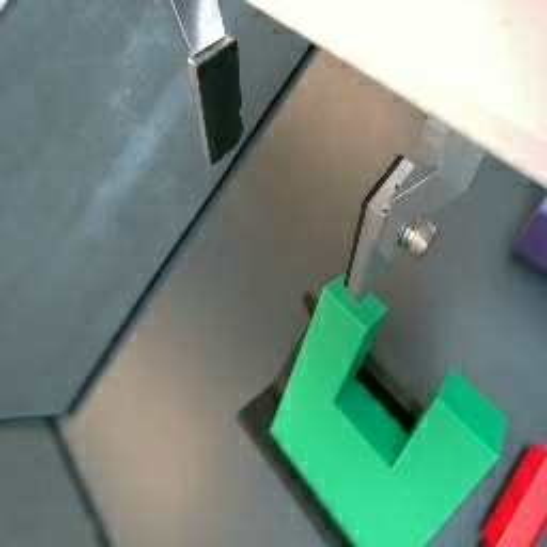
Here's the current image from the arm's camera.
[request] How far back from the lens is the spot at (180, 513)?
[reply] 10.8 in
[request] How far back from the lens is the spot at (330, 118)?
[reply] 13.0 in
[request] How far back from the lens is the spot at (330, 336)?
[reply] 7.6 in
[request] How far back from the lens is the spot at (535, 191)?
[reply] 10.1 in
